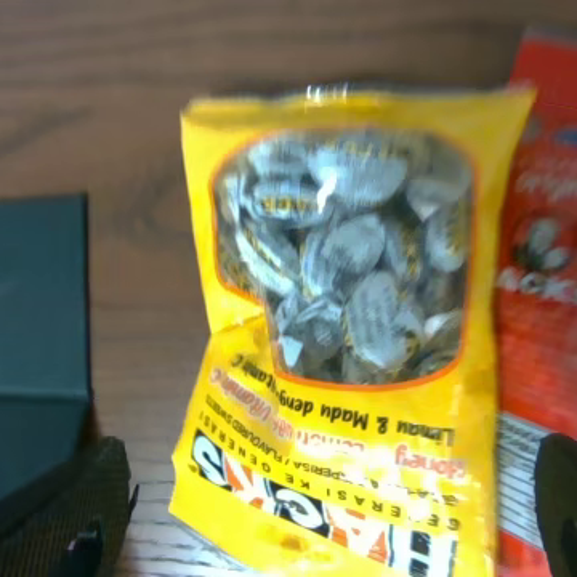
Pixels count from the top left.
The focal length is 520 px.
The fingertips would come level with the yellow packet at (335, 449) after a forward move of 4 cm.
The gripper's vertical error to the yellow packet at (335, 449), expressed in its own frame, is 3 cm down.
